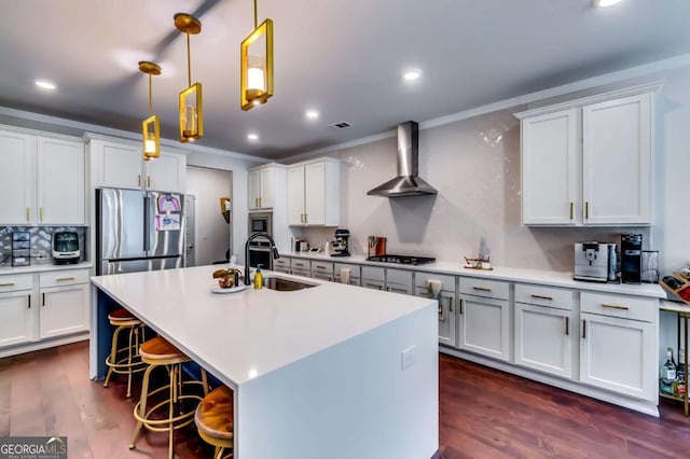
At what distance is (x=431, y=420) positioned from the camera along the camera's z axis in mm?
1737

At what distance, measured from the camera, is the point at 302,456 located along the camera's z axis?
1068 mm

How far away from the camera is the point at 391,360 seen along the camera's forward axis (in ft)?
4.80

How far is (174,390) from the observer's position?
1.82 meters

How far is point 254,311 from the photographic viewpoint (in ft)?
5.49

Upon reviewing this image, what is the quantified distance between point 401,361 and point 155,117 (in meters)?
2.37

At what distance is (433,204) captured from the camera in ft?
12.8

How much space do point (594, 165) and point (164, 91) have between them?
3.82 metres

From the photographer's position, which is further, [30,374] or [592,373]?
[30,374]

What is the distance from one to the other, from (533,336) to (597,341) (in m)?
0.44

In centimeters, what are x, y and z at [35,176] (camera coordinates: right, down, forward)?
(-340, -58, 345)

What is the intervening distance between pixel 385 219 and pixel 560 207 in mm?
2144

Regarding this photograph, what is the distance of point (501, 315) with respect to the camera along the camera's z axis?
9.32 ft

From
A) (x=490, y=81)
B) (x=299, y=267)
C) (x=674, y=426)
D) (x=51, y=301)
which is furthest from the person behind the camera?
(x=299, y=267)

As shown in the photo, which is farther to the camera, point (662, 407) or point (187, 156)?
point (187, 156)

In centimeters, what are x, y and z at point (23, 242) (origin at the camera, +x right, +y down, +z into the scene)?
(-371, 16, 363)

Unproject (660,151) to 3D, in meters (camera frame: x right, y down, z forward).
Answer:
(2.50, -0.62, 2.50)

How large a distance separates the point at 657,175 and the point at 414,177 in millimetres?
2121

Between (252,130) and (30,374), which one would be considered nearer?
(30,374)

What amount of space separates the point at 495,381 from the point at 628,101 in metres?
2.45

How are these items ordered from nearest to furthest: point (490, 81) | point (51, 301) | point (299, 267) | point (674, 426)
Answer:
point (674, 426) < point (490, 81) < point (51, 301) < point (299, 267)

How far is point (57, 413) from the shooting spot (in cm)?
221

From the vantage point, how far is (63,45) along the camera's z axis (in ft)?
7.29
